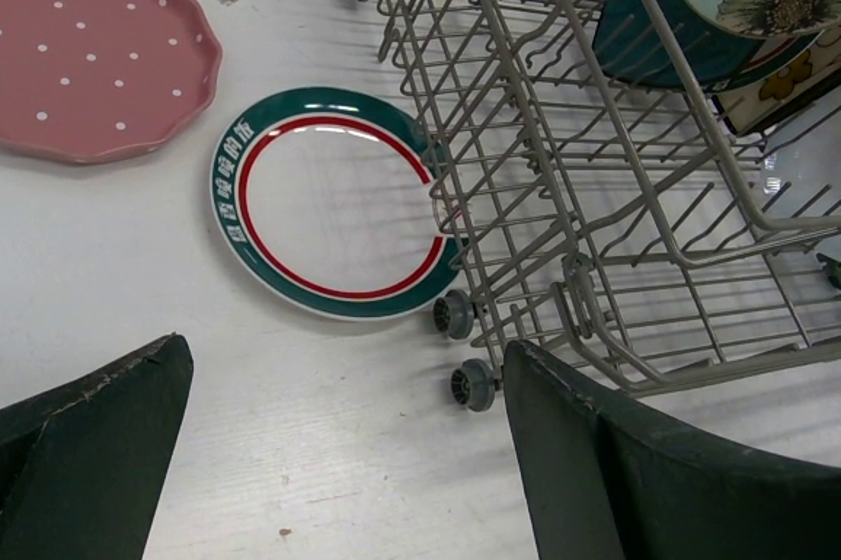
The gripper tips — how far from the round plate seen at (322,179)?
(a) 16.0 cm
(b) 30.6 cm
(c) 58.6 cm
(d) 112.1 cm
(b)
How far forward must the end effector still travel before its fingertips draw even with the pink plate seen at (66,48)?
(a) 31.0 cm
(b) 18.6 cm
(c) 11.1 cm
(a)
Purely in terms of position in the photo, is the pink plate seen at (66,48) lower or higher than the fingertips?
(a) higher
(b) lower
(a)
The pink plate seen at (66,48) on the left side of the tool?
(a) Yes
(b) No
(a)
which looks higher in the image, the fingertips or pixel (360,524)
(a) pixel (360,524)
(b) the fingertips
(b)
